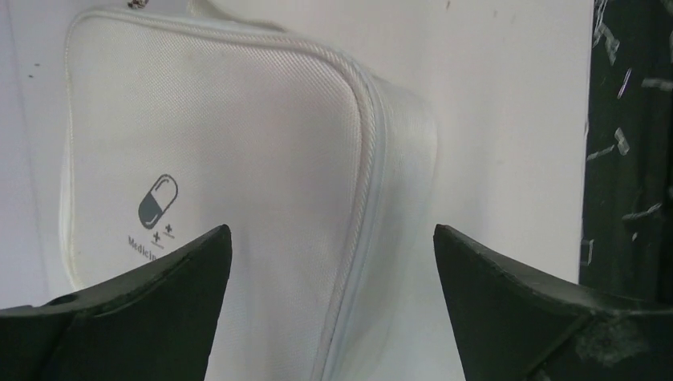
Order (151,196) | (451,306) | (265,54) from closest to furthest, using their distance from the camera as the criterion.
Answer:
(451,306) < (265,54) < (151,196)

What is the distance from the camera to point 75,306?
68mm

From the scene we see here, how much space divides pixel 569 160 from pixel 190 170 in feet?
0.67

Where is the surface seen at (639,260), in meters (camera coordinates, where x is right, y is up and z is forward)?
(0.149, -0.034, 0.167)

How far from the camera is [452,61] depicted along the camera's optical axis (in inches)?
7.92

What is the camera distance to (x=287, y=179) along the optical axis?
0.526ft

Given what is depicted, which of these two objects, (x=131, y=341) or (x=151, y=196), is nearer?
(x=131, y=341)

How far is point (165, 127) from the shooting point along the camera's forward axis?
20.6cm

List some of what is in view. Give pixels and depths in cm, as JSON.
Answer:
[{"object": "small grey pill logo", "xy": [157, 202], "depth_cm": 21.8}, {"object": "pale zip", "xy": [372, 199], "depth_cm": 14.4}]

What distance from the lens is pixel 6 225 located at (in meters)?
0.51

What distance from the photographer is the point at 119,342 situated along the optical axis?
0.235 feet

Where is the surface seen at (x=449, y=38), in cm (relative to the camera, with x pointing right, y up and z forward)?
(6.6, 8.9, 20.1)

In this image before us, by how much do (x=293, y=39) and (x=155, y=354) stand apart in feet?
0.41

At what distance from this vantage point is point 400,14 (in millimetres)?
214

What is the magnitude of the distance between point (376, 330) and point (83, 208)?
9.44 inches

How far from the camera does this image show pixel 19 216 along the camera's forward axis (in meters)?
0.52

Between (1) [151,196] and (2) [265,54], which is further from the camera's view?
(1) [151,196]

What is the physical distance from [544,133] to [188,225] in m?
0.20
